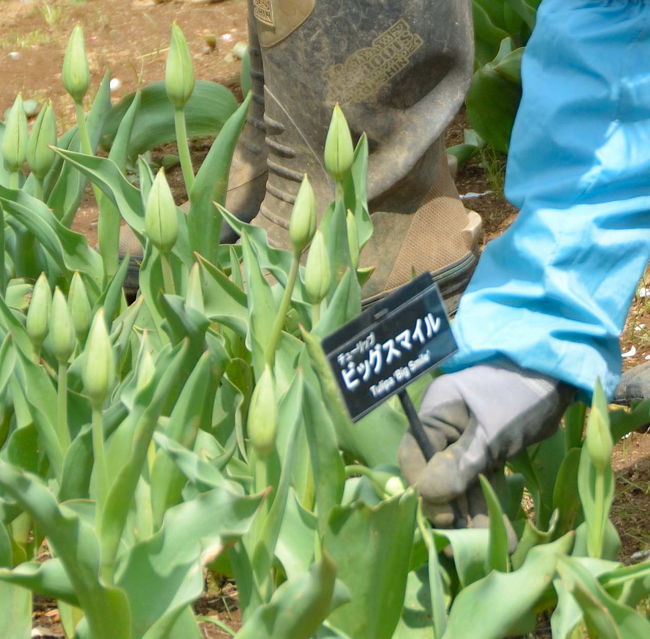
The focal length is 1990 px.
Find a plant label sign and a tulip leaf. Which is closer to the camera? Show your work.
Plant label sign: pixel (390, 345), depth ≈ 142.9 cm
Tulip leaf: pixel (213, 185), depth ≈ 188.9 cm
Comparison: 142.9 < 188.9
Answer: plant label sign
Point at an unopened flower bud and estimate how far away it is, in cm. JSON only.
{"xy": [98, 362], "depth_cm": 135.8}
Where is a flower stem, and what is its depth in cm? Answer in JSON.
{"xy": [283, 310], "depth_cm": 161.0}
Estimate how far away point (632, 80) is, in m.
1.529
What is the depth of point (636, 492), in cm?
192.3
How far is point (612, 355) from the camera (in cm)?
158.6
